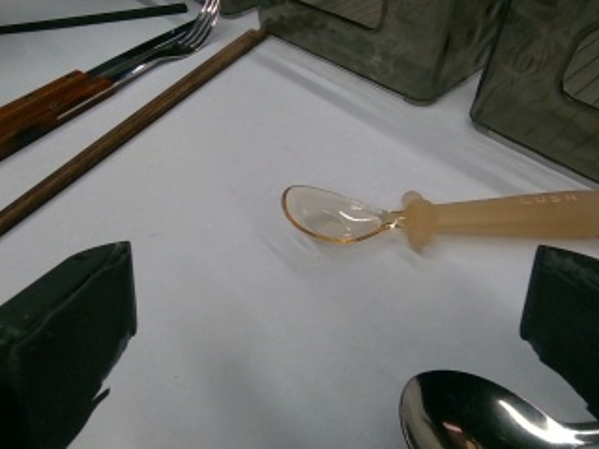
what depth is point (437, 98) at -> 22.4 centimeters
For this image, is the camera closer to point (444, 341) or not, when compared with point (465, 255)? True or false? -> True
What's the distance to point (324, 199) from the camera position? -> 18.2 centimeters
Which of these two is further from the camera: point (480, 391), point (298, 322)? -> Point (298, 322)
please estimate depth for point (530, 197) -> 16.1 centimeters
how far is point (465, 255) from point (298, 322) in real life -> 7.0 centimeters
